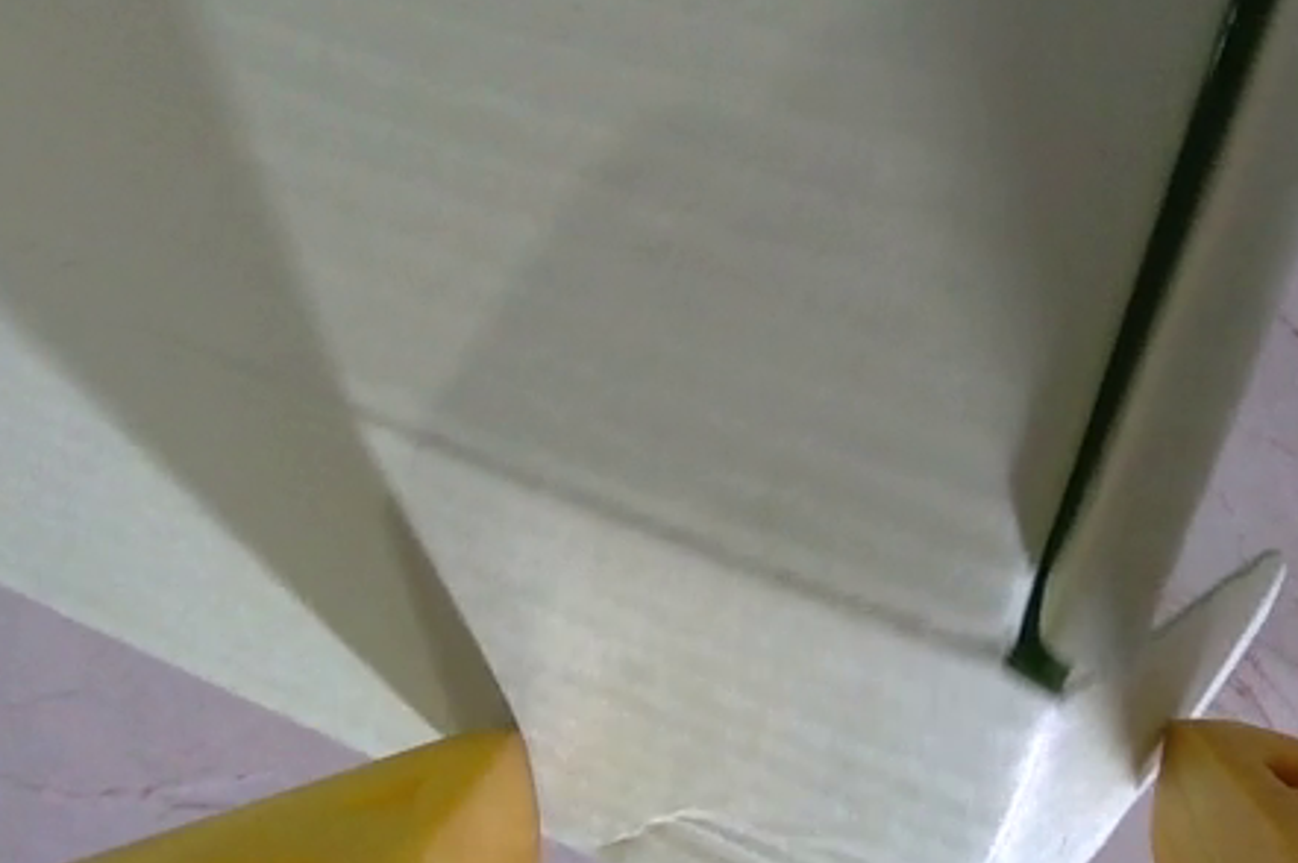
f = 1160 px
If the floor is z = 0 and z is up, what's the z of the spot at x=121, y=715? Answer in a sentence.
It's 0 millimeters up.

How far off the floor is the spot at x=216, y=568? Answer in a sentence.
Its height is 31 millimeters.

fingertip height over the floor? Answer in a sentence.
The tips are 25 millimeters up.

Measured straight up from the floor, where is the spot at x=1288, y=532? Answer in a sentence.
It's 0 millimeters up.

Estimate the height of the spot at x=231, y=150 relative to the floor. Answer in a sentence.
It's 37 millimeters up.

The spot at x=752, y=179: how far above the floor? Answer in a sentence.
It's 36 millimeters up.

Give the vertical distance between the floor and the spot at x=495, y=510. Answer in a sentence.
Its height is 34 millimeters.

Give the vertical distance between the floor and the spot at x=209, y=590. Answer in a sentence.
Its height is 31 millimeters.

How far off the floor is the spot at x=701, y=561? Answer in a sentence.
Its height is 34 millimeters.

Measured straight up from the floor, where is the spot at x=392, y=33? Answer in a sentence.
It's 37 millimeters up.

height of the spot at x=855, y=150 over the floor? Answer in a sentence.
Its height is 36 millimeters.

